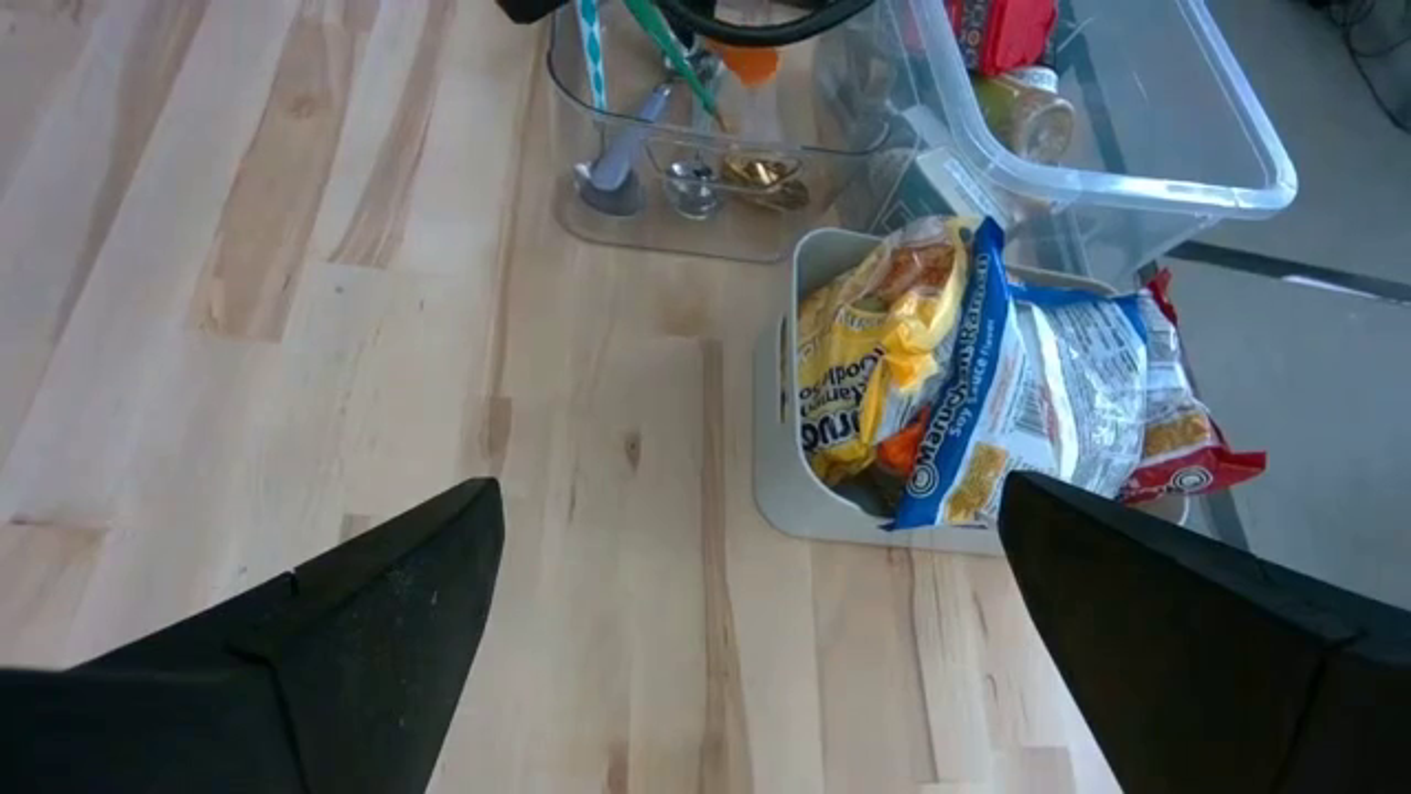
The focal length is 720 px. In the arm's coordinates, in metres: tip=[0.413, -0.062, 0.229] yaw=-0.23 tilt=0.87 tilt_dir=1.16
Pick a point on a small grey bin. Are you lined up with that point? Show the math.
Small grey bin: at (810, 514)
Where the gripper would land if it went straight down: (612, 684)
Offset right in the picture: about 0.083 m
Offset up in the picture: about 0.072 m
Picture right, in the arm's axes = (cos(yaw), sin(yaw)) = (cos(-0.23), sin(-0.23)) = (0.974, -0.228)
Picture up, in the arm's axes = (-sin(yaw), cos(yaw)) = (0.228, 0.974)
Move = offset right * picture right + offset up * picture up = 0.083 * (0.974, -0.228) + 0.072 * (0.228, 0.974) = (0.097, 0.051) m
New position = tip + move = (0.413, -0.062) + (0.097, 0.051) = (0.510, -0.011) m
Distance to move = sqrt(0.097^2 + 0.051^2) = 0.110 m
Lined up (within 0.02 m)? 0.110 >= 0.02, so no
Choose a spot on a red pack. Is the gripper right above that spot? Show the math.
Red pack: at (1187, 464)
Where the gripper would land if it went straight down: (612, 684)
Offset right in the picture: about 0.239 m
Offset up in the picture: about 0.087 m
Picture right, in the arm's axes = (cos(yaw), sin(yaw)) = (cos(-0.23), sin(-0.23)) = (0.974, -0.228)
Picture up, in the arm's axes = (-sin(yaw), cos(yaw)) = (0.228, 0.974)
Move = offset right * picture right + offset up * picture up = 0.239 * (0.974, -0.228) + 0.087 * (0.228, 0.974) = (0.253, 0.030) m
New position = tip + move = (0.413, -0.062) + (0.253, 0.030) = (0.666, -0.032) m
Distance to move = sqrt(0.253^2 + 0.030^2) = 0.255 m
Lined up (within 0.02 m)? 0.255 >= 0.02, so no
